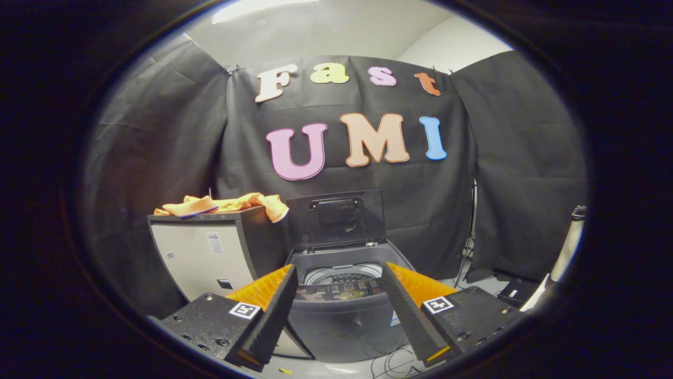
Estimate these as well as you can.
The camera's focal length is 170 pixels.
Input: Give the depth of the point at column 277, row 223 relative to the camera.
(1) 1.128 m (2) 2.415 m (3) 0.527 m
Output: 3
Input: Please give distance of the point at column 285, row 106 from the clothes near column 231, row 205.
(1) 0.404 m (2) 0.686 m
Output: 2
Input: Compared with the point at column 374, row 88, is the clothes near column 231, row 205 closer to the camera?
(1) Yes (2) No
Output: 1
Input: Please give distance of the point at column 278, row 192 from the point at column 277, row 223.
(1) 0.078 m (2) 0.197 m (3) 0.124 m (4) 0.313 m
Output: 4
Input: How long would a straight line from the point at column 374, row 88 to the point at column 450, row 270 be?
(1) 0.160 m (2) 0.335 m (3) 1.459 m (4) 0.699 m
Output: 3
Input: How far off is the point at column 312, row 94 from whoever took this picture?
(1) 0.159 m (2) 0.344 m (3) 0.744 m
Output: 3
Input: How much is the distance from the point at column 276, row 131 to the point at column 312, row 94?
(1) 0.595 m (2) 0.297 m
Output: 2
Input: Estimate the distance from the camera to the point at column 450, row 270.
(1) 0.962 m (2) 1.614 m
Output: 1
